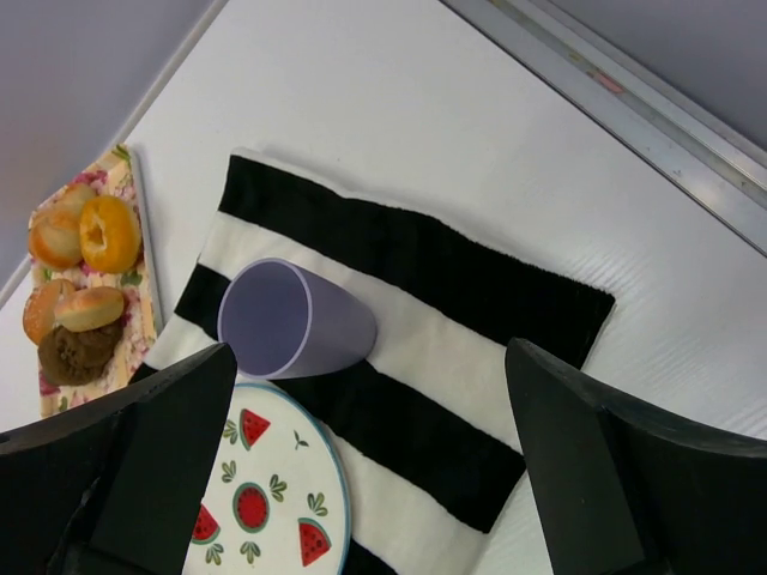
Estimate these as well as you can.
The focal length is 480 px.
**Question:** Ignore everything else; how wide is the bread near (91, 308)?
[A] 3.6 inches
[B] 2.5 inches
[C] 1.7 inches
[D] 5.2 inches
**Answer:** [C]

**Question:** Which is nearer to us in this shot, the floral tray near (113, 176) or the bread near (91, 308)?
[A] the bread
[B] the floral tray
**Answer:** [A]

